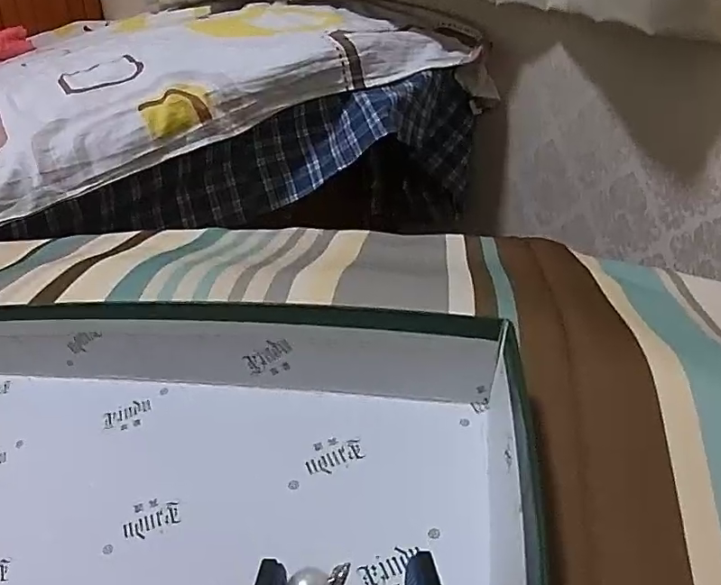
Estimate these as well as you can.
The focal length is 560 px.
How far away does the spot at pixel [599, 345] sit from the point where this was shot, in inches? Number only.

8.0

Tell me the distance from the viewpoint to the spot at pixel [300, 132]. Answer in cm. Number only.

69.6

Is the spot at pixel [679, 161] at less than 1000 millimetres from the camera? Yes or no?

yes

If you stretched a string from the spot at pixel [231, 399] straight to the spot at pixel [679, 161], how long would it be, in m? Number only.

0.658

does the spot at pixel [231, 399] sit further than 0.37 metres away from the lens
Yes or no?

no

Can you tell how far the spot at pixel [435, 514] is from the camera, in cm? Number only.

14.7

